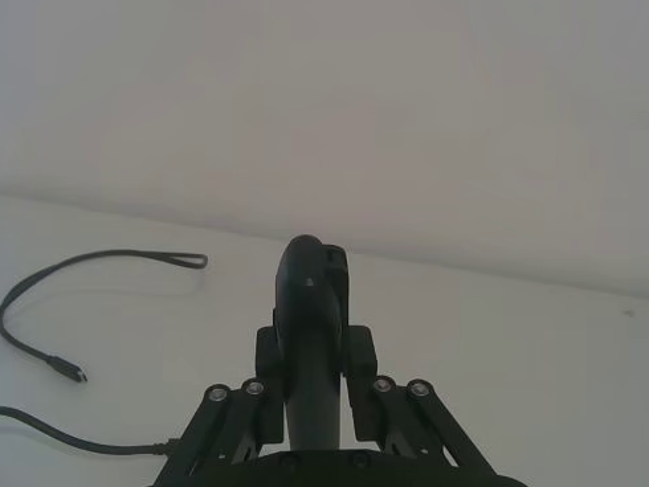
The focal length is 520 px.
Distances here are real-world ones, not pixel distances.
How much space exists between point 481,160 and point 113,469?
0.402 m

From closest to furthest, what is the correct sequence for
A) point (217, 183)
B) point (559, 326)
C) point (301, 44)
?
point (559, 326) → point (301, 44) → point (217, 183)

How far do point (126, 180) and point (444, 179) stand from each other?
39.6cm

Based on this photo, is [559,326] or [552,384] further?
[559,326]

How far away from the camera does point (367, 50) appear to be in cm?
49.2

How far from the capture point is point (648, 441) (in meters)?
0.337

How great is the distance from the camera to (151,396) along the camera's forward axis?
34.4 centimetres

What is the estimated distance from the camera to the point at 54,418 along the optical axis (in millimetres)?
326

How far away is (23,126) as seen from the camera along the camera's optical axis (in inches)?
26.51

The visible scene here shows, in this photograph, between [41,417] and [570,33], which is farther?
[570,33]

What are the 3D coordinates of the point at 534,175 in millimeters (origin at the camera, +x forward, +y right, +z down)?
(497, 195, -64)

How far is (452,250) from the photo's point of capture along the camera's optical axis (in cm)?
55.2

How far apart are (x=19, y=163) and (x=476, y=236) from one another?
0.620m

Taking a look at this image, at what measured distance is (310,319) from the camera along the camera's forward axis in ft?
0.488

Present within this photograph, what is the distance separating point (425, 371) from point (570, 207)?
0.778 feet

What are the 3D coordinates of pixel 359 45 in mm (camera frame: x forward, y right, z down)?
(492, 33, -188)

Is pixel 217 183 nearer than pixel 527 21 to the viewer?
No

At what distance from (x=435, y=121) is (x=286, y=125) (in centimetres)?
15.3

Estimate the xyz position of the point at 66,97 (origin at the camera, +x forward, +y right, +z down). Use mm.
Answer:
(628, -323, -184)

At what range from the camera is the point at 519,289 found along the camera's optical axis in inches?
19.11

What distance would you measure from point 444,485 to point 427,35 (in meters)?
0.441

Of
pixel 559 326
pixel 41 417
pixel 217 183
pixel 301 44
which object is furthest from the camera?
pixel 217 183

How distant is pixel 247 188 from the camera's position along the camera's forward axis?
0.599 m
